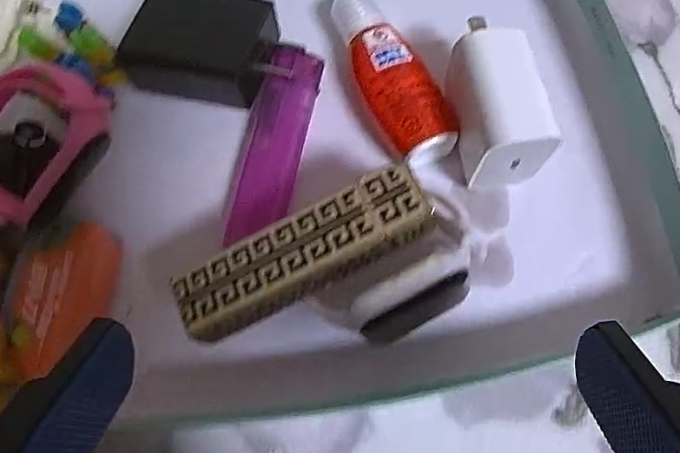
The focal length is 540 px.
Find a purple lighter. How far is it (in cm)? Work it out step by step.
Location: (272, 141)
Endpoints: (242, 141), (302, 155)
Span in the image = √((302 - 242)² + (155 - 141)²) = 62 px
Real span ≈ 2.3 cm
Depth = focal length × real span / span in the image = 540 × 2.3 / 62 = 20.0 cm
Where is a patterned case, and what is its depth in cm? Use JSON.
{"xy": [306, 254], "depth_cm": 14.7}
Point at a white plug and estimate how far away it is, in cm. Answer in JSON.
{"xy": [502, 111], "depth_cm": 15.8}
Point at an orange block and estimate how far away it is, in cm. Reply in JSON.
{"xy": [63, 293], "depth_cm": 15.8}
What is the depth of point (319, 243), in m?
0.15
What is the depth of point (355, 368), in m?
0.17
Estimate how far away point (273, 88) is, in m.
0.20
